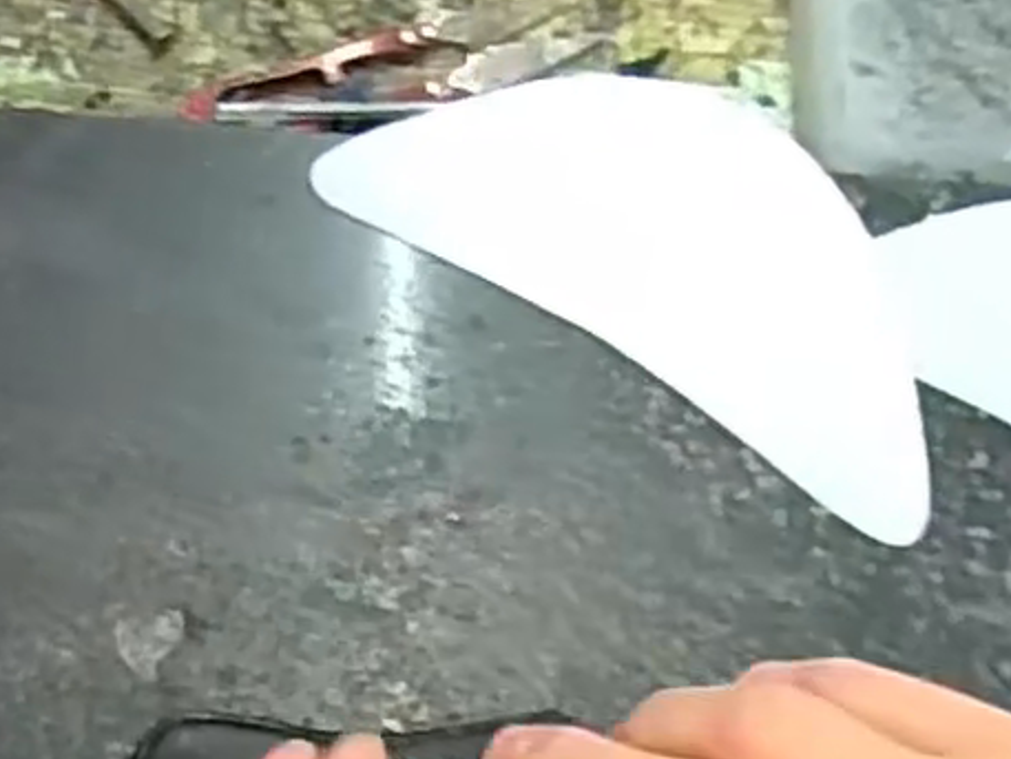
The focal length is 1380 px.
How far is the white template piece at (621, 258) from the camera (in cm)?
32.4
